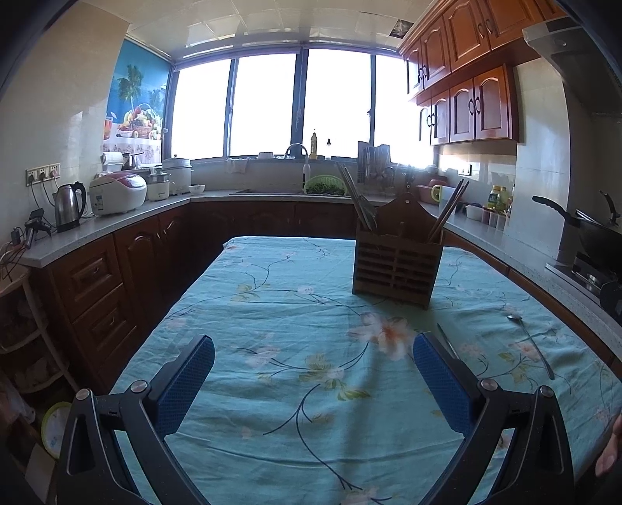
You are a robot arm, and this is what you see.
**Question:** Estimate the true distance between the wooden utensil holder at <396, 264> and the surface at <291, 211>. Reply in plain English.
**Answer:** Straight-line distance, the wooden utensil holder at <396, 264> to the surface at <291, 211>: 112.9 cm.

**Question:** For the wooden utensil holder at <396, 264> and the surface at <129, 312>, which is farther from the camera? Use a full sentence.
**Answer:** Between the wooden utensil holder at <396, 264> and the surface at <129, 312>, the one lying at greater depth is the surface at <129, 312>.

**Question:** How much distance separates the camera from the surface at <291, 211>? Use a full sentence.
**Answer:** The surface at <291, 211> sits 142.8 cm from the camera.

